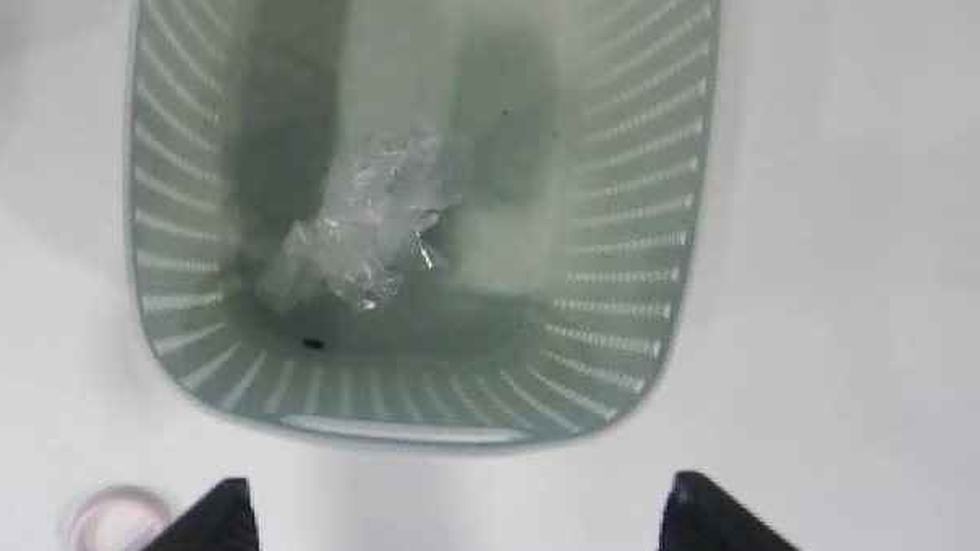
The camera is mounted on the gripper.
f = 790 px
Q1. A card covers exactly one half of the image, left or right. Which half must it be if the pink scissors seen at column 98, row 540 is showing?
A1. right

Q2. Pushing the pink scissors seen at column 98, row 540 rightward: does that bring it nearer the image centre?
A2. yes

